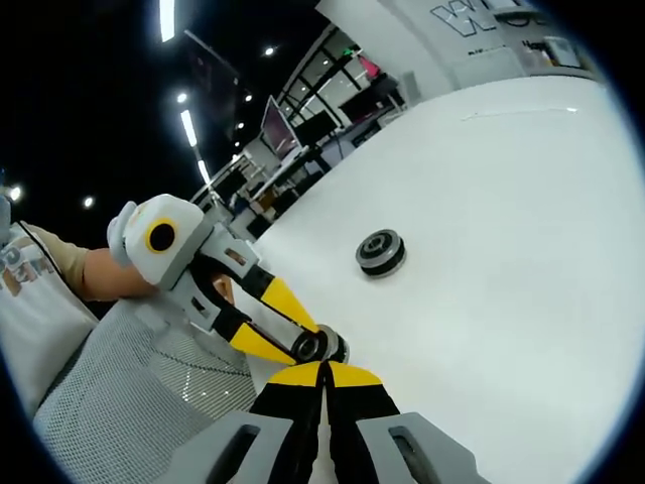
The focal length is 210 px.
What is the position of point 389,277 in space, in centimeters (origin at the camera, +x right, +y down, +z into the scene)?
(5.2, 1.8, 16.5)

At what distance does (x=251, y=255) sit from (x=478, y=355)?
16.5 cm

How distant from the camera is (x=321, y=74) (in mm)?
2539

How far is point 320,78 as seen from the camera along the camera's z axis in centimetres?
262.0

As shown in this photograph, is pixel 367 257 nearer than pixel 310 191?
Yes

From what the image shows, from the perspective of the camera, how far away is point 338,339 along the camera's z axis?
0.444 ft

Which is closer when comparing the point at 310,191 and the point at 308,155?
the point at 310,191

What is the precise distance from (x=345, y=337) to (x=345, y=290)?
4.9 centimetres

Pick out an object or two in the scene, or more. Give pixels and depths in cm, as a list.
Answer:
- wheel [382, 253]: 16.3 cm

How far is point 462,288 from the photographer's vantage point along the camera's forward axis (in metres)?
0.114

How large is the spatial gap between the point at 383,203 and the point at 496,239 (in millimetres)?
168

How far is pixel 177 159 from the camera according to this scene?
269.8 centimetres

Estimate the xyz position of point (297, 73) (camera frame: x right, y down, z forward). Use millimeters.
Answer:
(-468, -3142, 2647)

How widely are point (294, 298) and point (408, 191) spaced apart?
0.648ft

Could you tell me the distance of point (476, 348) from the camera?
0.083 m

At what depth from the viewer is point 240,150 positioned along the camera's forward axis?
413.4cm

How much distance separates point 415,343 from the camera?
0.363 feet

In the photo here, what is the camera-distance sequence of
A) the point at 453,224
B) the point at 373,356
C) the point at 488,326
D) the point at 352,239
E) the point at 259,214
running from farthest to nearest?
the point at 259,214 > the point at 352,239 > the point at 453,224 > the point at 373,356 > the point at 488,326
